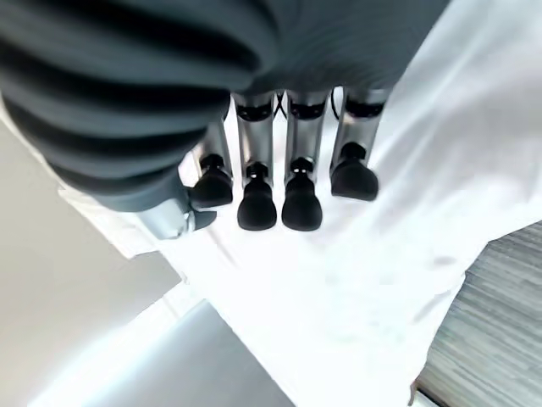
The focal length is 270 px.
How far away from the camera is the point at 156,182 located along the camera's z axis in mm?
79

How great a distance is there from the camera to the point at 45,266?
3.445ft

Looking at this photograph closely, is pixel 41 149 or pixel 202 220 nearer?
pixel 41 149

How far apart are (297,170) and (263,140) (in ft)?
0.073

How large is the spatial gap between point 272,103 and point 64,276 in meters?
1.299

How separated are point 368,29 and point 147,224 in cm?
9.3

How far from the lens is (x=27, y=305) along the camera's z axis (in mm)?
1021

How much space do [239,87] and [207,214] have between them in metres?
0.070

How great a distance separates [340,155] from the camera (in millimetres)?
127

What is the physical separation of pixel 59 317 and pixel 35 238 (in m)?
0.340

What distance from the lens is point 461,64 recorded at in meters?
0.227

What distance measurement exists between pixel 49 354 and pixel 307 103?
1.439m

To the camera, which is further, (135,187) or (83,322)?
(83,322)

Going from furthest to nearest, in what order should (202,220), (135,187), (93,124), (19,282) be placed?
(19,282), (202,220), (135,187), (93,124)

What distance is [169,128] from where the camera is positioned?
6.3 centimetres

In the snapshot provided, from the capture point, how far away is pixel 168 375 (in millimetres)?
1231

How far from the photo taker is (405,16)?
0.210 feet

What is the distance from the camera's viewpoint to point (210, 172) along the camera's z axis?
127 mm

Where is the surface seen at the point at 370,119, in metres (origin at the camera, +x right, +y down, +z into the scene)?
(0.047, -0.040, 0.112)

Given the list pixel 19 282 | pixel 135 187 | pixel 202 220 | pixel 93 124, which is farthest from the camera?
pixel 19 282

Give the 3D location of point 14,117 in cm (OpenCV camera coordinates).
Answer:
(-5.2, -2.1, 5.6)

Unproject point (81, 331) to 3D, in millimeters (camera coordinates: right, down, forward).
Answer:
(-769, 503, 1168)
